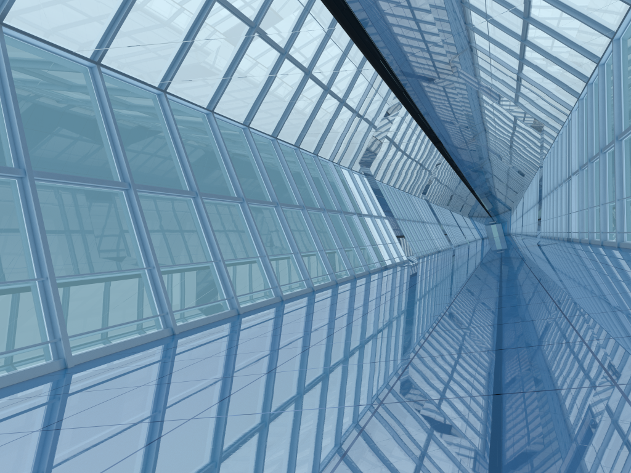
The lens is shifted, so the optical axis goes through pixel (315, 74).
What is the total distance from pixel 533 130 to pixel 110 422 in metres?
20.2

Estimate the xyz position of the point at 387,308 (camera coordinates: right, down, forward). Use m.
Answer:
(0.88, 2.84, 6.31)

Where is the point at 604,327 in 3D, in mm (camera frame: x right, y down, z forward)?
(1828, 1606, 3297)

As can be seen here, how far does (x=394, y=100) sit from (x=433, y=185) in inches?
884

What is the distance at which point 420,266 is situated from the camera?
55.6 ft

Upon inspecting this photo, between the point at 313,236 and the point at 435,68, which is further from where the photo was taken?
the point at 313,236

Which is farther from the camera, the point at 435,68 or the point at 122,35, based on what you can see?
the point at 435,68

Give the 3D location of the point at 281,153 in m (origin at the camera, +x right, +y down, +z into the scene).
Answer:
(-1.06, 2.46, 16.23)

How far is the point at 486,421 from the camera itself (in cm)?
198

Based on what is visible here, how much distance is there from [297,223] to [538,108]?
63.1 ft

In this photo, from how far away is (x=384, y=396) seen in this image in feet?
8.29

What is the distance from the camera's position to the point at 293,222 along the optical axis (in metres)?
32.2

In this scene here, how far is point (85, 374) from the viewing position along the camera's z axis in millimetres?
4870

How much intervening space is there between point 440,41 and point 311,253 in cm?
2501

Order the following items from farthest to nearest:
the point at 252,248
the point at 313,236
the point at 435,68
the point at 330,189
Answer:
the point at 252,248, the point at 330,189, the point at 313,236, the point at 435,68

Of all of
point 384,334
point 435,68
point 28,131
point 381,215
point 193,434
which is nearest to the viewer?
point 193,434

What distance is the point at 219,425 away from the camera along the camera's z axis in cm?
248

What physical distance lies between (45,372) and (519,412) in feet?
16.8

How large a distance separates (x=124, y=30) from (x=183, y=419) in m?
5.74

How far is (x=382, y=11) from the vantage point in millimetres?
6929

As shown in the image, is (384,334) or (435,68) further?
(435,68)

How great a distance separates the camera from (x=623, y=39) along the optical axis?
2766 cm

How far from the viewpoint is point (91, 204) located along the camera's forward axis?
43.1 meters
